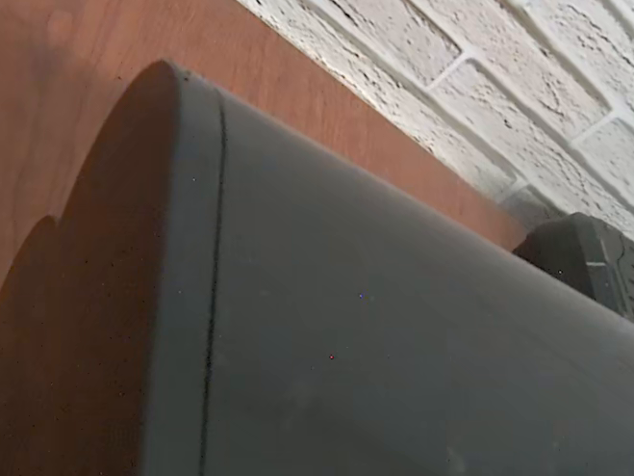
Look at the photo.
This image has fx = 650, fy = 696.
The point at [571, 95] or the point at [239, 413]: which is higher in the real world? The point at [239, 413] is higher.
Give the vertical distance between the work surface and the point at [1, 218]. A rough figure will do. It's 0 in up.
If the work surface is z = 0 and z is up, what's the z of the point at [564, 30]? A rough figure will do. It's 5 in up.
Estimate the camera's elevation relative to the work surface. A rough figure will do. It's 10 in up.
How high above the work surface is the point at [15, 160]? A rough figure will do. Its height is 0 in.
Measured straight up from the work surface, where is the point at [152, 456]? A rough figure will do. Its height is 7 in.
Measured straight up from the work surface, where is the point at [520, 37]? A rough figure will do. It's 4 in up.
